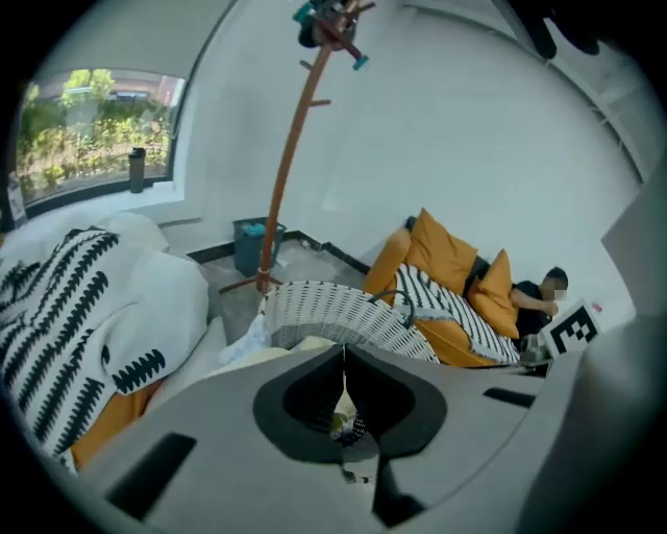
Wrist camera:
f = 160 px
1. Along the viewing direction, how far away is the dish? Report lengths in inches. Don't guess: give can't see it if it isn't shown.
can't see it
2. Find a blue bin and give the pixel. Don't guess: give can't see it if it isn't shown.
(250, 245)
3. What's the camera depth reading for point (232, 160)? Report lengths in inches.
~23.0 in
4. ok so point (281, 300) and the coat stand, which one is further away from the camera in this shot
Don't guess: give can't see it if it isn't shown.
The coat stand
